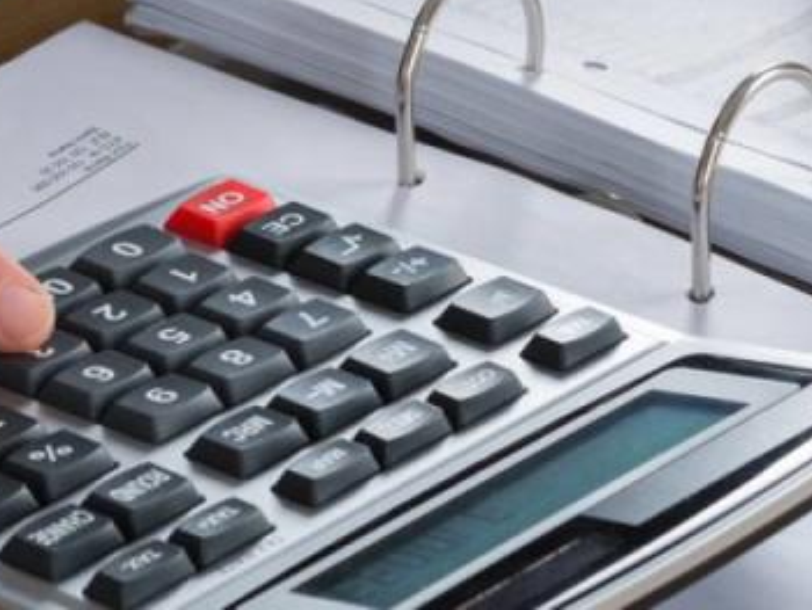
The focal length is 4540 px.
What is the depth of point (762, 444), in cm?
83.3
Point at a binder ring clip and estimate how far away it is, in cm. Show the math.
Location: (722, 140)
Edge pixels: (690, 298), (803, 66)
Size in pixels = √((803 - 690)² + (298 - 66)²) = 258 px
True size ≈ 5.2 cm
Depth = focal length × true size / size in pixels = 4540 × 5.2 / 258 = 91.5 cm
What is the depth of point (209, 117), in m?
0.991
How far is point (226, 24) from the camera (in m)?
1.024
